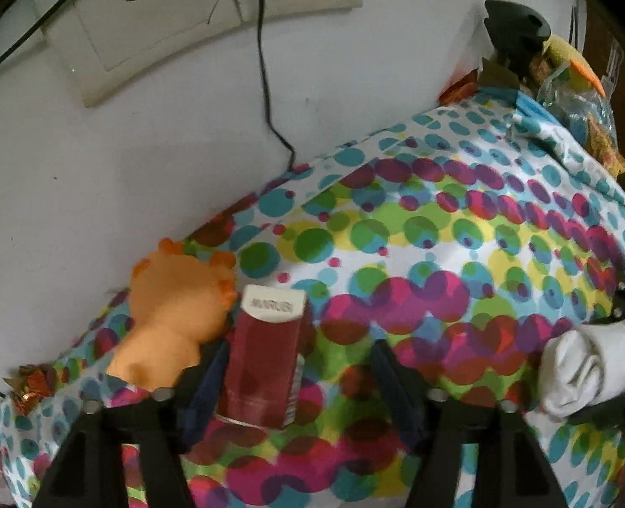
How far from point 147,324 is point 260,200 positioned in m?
0.11

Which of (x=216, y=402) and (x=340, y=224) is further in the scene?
(x=340, y=224)

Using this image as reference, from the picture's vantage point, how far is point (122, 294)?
15.2cm

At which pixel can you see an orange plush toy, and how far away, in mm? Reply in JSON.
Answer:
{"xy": [169, 319], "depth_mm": 97}

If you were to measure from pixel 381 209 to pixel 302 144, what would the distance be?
0.243 feet

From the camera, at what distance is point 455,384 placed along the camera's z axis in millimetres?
106

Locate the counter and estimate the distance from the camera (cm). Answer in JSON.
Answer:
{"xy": [517, 242], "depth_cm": 14.3}

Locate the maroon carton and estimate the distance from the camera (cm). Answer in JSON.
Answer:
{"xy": [266, 361], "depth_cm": 9.7}

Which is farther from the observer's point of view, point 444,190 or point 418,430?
point 444,190

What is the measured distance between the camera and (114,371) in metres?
0.08

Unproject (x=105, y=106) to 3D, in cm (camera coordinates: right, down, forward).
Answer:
(-9.5, -7.3, 7.8)

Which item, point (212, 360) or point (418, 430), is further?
point (212, 360)

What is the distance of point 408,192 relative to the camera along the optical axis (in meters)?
0.17

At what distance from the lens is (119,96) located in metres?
0.08

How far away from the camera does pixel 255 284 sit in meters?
0.15

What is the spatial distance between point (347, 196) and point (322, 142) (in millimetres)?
53

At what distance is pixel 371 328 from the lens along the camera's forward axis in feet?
0.42

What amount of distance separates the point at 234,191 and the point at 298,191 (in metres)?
0.04

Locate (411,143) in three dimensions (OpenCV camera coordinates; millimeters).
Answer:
(86, -97, 200)

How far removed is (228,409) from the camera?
3.43 inches

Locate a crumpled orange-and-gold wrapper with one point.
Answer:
(29, 387)
